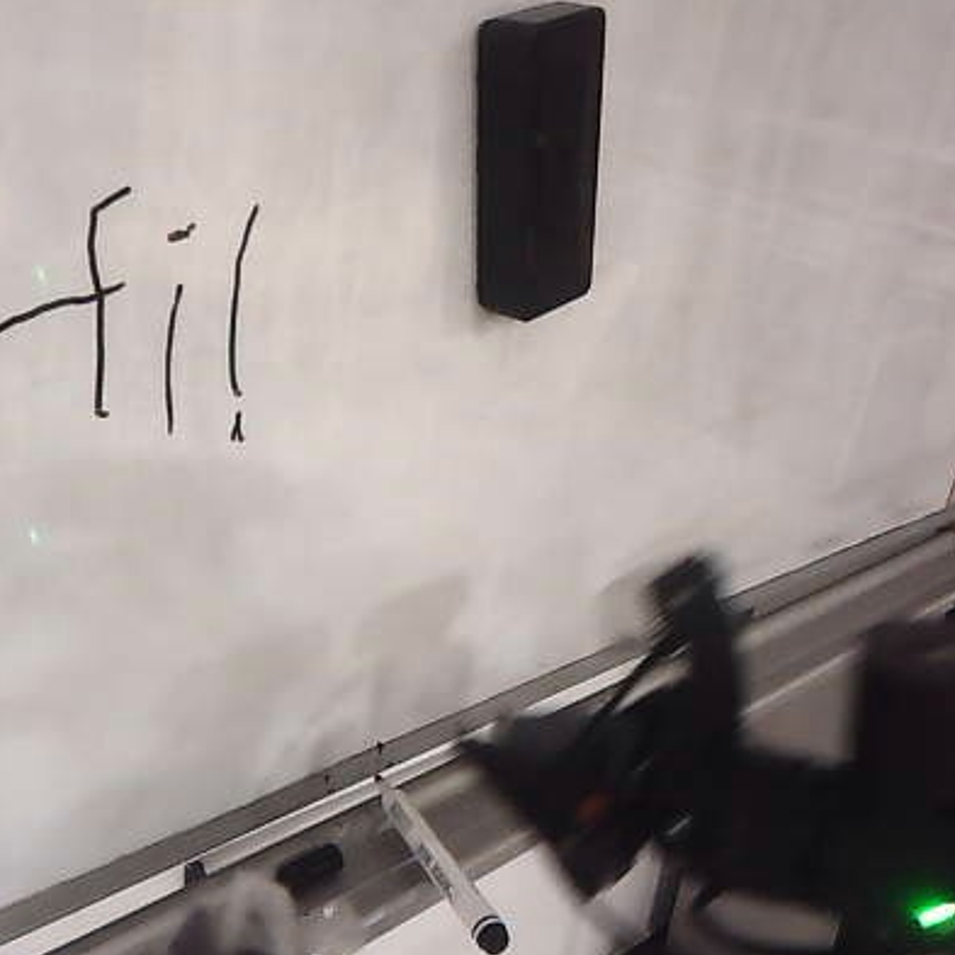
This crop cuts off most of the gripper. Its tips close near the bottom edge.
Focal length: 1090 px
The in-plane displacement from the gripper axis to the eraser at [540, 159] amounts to 9.5 cm to the right and 9.5 cm up.
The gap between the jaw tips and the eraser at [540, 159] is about 34.6 cm.
